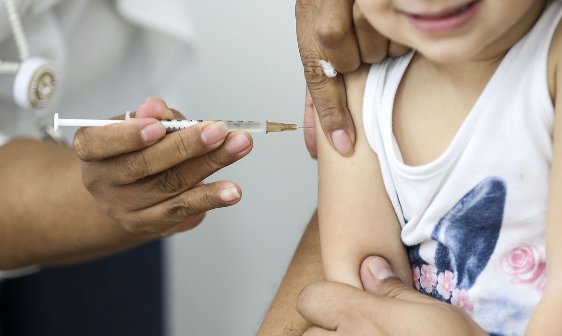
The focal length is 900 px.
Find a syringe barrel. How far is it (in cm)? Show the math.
Position in the image: (230, 124)
Opposite edges: (162, 124), (264, 126)
Size in the image = √((264 - 162)² + (126 - 124)²) = 102 px
Physical size ≈ 6.3 cm
Depth = focal length × physical size / size in the image = 900 × 6.3 / 102 = 55.6 cm
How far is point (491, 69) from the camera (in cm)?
47.5
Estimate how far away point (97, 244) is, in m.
0.666
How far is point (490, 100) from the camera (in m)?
0.474
